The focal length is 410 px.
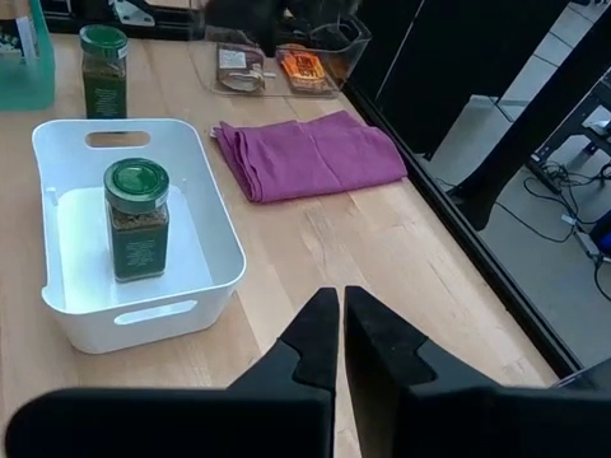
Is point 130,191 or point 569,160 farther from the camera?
point 569,160

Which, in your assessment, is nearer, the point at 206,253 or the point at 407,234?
the point at 206,253

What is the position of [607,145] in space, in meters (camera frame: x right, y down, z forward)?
(1.869, -0.515, 2.572)

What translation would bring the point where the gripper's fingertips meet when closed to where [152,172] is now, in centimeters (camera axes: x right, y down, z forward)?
(-12.1, -6.1, 19.2)

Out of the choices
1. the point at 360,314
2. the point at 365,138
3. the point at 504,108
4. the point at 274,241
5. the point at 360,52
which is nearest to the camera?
the point at 360,314

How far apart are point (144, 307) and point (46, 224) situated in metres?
0.11

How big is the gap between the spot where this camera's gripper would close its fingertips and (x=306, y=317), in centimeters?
2.6

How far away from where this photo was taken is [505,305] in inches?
19.01

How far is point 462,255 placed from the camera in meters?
0.52

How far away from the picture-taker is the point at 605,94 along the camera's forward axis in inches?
87.78

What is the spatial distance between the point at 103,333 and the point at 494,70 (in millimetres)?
2963

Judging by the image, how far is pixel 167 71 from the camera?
1.931 feet

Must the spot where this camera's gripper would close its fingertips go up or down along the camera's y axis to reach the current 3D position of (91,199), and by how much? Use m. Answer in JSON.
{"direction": "up", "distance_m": 0.049}

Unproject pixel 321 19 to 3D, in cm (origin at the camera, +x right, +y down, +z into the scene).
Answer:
(2.7, -36.2, 71.5)

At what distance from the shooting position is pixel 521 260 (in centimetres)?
192.3

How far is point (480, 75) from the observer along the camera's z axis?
6.263 ft

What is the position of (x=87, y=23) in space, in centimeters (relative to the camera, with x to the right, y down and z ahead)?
(-31.2, -29.3, 58.2)

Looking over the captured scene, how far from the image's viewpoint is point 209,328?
0.36 metres

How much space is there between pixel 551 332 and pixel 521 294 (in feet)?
0.17

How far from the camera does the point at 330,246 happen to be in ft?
1.52

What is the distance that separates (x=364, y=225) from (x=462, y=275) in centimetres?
13.1

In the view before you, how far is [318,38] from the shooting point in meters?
0.72

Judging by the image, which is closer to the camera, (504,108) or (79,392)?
(79,392)

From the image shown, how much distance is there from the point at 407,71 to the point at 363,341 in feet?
5.93

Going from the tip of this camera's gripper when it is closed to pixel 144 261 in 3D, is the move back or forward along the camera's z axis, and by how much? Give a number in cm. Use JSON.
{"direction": "forward", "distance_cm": 23.2}

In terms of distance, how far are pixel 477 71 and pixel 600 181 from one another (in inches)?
56.81

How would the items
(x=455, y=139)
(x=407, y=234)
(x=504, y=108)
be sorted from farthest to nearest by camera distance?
(x=504, y=108)
(x=455, y=139)
(x=407, y=234)
